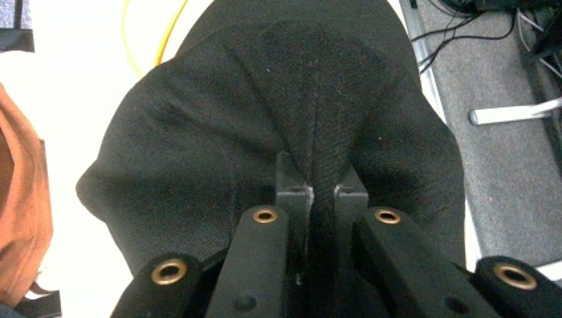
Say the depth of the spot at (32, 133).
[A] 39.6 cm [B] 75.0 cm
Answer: [A] 39.6 cm
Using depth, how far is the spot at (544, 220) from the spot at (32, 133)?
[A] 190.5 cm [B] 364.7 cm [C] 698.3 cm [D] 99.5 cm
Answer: [A] 190.5 cm
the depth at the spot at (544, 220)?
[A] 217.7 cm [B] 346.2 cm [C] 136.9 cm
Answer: [C] 136.9 cm
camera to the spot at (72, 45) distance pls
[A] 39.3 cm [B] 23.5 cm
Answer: [A] 39.3 cm
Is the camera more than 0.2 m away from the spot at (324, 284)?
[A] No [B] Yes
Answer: [A] No
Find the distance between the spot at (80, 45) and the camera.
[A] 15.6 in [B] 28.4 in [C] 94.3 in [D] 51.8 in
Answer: [A] 15.6 in
